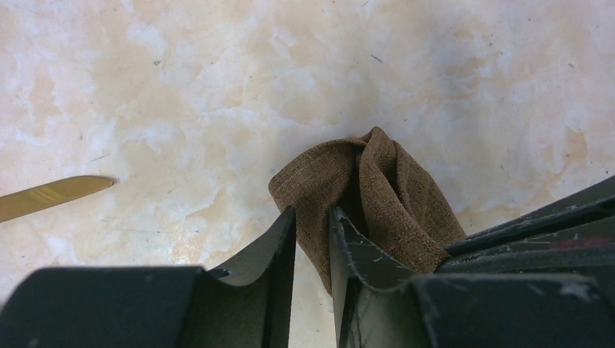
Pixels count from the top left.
sideways move needed to align with the cloth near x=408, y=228 in cm?
3.6 right
The gold-bladed knife — left of the gripper or not? Yes or no?
Yes
how far till the fingertips are even with the gold-bladed knife
(Unit: cm)
2.5
